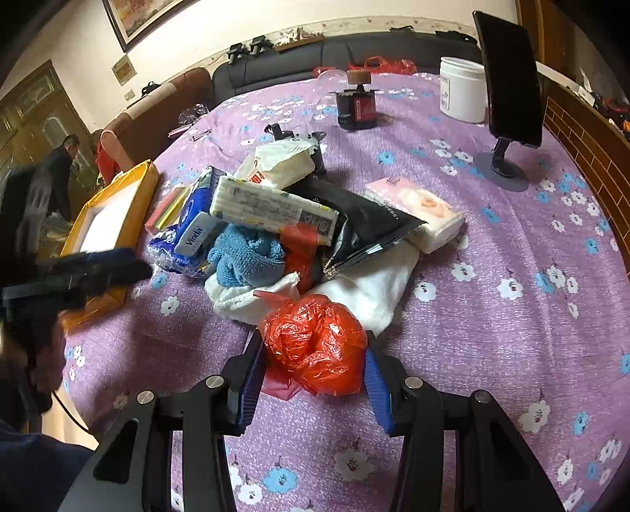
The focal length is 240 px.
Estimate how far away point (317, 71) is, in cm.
95.6
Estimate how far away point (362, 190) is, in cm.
23.7
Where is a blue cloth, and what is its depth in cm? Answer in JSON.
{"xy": [248, 256], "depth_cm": 12.6}
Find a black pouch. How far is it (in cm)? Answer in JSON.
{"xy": [366, 228], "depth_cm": 14.3}
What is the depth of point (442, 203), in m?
0.176
